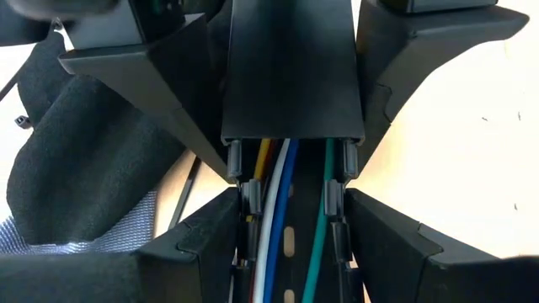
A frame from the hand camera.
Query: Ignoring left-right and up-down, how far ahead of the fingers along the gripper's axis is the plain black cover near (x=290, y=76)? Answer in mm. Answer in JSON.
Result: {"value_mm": 8}
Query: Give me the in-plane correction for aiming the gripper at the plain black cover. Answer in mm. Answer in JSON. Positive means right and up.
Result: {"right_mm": -3, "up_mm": 48}
